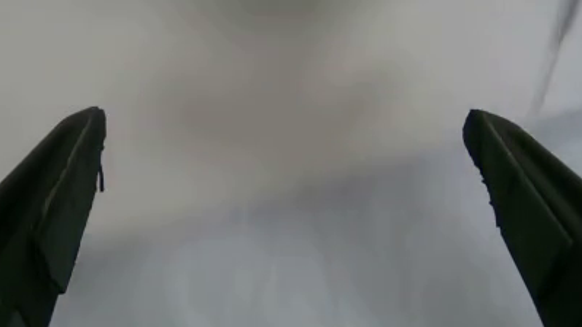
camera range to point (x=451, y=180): 59cm
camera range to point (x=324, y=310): 64cm
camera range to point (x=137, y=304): 76cm
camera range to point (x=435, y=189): 60cm
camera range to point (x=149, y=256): 76cm
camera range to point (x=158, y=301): 75cm
